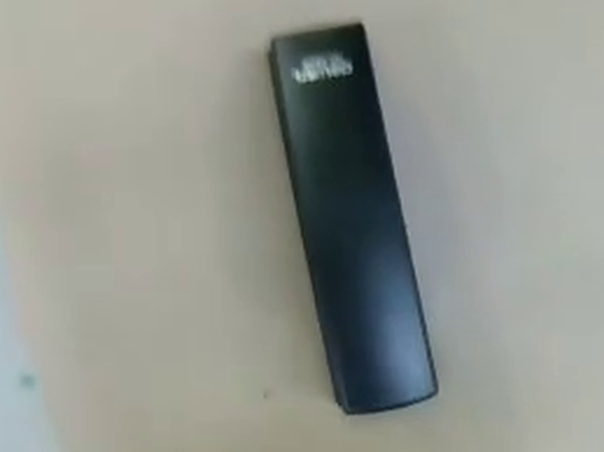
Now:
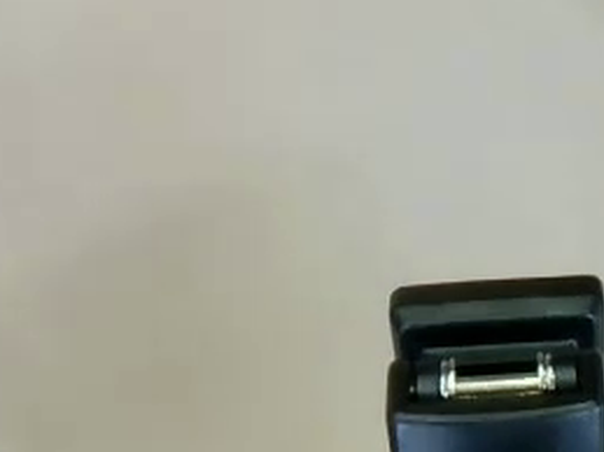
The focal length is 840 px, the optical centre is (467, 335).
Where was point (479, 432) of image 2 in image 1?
moved
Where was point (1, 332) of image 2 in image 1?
[161, 344]
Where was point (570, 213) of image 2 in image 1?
out of view
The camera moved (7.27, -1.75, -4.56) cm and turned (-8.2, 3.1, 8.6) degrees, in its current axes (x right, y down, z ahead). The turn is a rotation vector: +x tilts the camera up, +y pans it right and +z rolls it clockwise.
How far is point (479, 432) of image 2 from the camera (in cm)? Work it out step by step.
Same point in image 1: it moved, so can't triangulate
Depth ≈ 10.9 cm
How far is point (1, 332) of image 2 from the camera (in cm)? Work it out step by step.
Same point in image 1: (161, 344)
Lens distortion: too large to triangulate
Depth ≈ 31.2 cm
